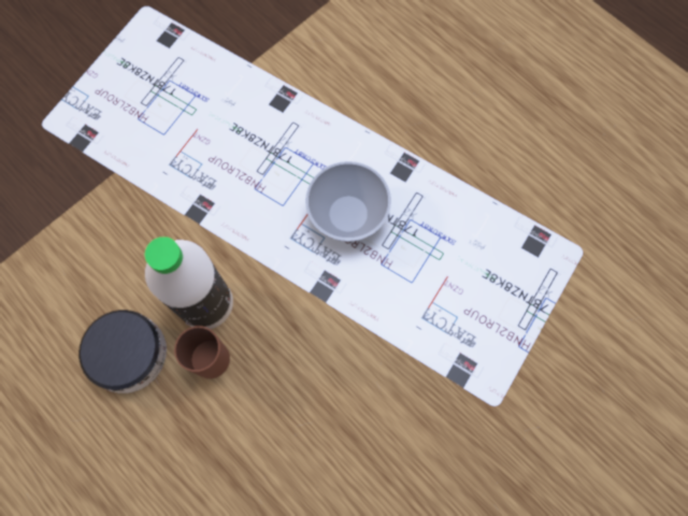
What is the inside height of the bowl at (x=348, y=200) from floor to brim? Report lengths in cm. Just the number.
4.0
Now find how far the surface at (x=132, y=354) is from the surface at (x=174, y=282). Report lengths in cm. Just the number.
13.9
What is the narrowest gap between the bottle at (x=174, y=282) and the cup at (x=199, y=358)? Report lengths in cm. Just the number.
1.1
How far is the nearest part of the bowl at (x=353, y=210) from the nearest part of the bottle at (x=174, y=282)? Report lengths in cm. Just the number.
11.3
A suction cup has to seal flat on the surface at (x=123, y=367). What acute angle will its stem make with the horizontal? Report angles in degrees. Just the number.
90
